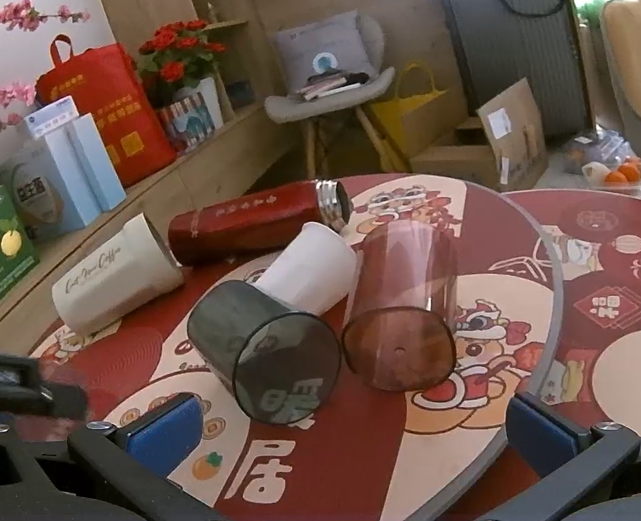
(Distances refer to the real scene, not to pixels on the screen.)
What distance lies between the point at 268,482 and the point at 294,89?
1633 millimetres

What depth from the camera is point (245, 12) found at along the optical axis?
182.6 cm

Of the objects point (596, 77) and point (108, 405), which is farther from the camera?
point (596, 77)

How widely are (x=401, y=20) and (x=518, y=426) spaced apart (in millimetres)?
1922

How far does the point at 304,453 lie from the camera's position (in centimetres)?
24.1

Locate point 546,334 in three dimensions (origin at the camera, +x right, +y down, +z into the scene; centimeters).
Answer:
(13.6, 4.4, 25.6)

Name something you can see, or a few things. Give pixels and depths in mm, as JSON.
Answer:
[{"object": "red thermos", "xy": [257, 224], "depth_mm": 470}, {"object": "cream mug", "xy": [117, 280], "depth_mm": 444}, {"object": "raised round turntable", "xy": [545, 300], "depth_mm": 285}]

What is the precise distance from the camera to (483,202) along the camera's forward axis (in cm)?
44.2

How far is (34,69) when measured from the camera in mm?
1150

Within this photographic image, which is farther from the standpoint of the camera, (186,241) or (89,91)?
(89,91)

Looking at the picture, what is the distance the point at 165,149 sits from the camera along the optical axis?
4.067ft

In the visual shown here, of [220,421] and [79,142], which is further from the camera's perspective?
[79,142]

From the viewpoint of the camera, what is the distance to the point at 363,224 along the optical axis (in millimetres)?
482

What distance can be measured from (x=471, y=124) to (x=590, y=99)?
506 millimetres

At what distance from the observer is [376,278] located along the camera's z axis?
0.854 feet

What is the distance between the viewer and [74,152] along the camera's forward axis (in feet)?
3.14

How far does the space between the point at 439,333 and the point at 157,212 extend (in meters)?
1.09

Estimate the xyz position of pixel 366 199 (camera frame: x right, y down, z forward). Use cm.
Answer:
(5.3, -7.1, 53.9)
